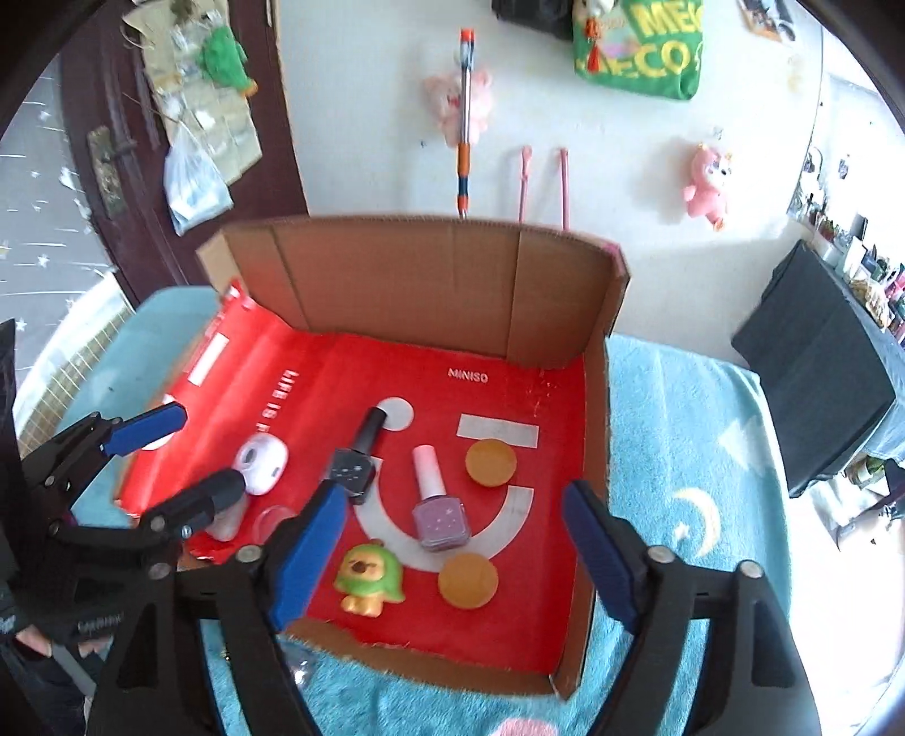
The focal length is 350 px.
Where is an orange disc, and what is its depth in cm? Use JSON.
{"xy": [491, 461], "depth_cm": 24.8}
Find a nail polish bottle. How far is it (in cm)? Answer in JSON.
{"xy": [441, 522], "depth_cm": 21.6}
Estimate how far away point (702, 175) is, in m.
0.62
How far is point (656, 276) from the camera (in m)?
1.01
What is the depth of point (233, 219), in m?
0.87
